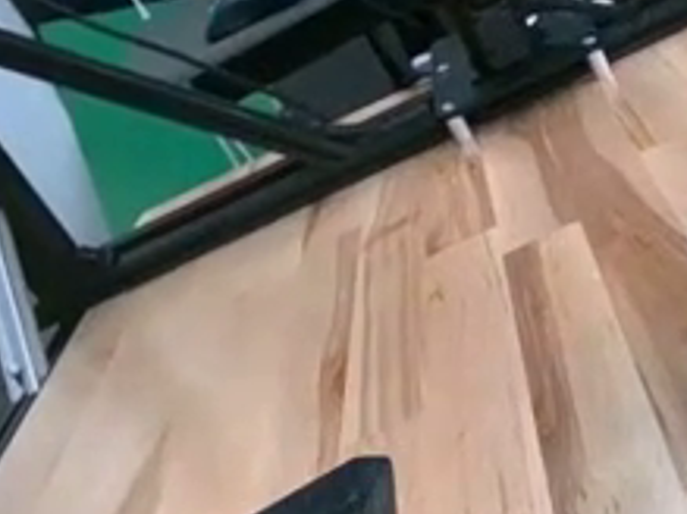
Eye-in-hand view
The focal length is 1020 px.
Operator: Distance of the point at (73, 418) from the lens (centimeters)? Digits only.
Robot: 64.1
Operator: What is the distance between the camera and the point at (603, 393) (centimeters)? Digits only.
Robot: 38.2
Operator: i need the depth for the point at (409, 402)
(in centimeters) Digits only.
Robot: 45.4
